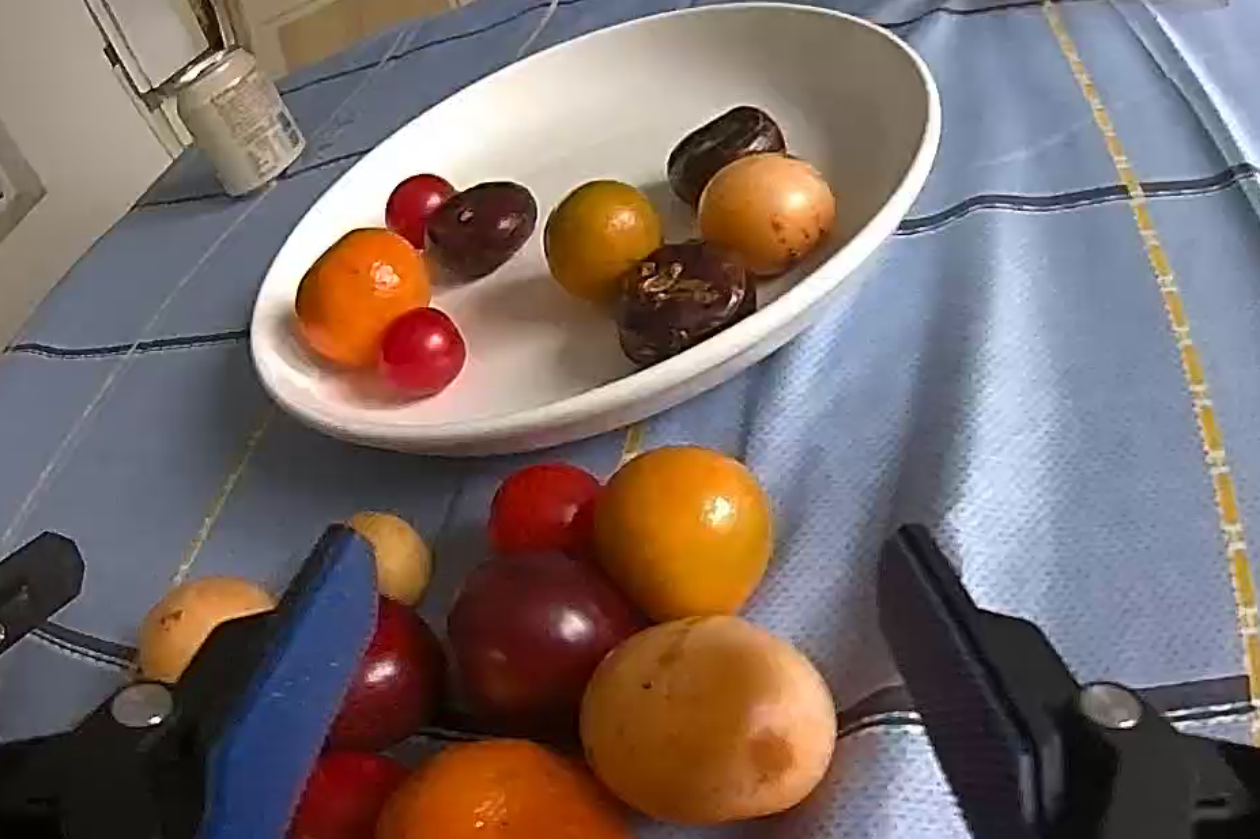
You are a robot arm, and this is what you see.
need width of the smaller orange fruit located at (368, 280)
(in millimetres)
47
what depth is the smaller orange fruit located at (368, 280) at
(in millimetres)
260
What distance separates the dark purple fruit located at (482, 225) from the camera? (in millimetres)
295
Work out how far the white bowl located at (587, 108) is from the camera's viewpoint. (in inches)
14.8
